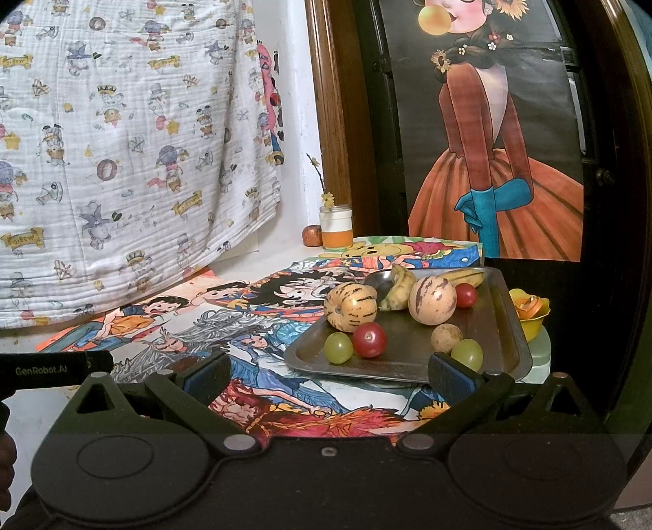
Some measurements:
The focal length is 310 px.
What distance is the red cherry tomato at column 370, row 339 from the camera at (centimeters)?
24.7 centimeters
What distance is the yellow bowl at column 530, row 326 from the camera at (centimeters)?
62.1 centimeters
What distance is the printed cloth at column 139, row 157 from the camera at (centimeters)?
39.5 centimeters
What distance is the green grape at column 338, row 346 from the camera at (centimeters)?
25.0 centimeters
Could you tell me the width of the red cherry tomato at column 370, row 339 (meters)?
0.029 meters
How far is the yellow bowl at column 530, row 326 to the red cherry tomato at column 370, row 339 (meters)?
0.592 meters
